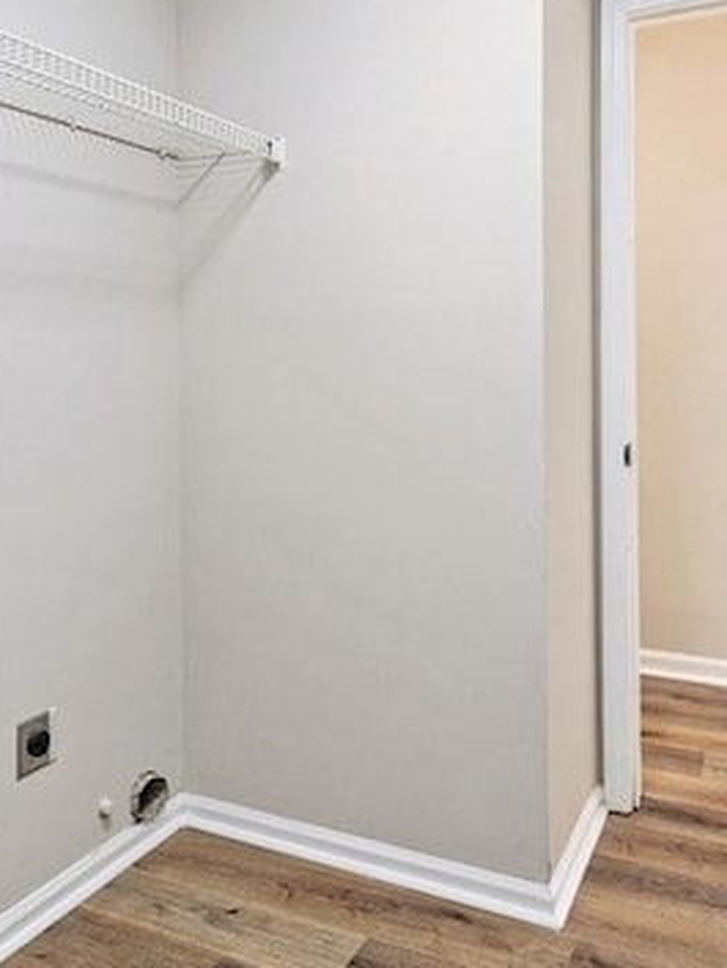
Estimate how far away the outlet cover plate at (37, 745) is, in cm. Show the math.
Opposite edges: (34, 714), (34, 774)
Real size ≈ 12.2 cm
Apparent size = 774 − 714 = 60 px
Focal length ≈ 990 px
Depth = focal length × real size / apparent size = 990 × 12.2 / 60 = 201.3 cm
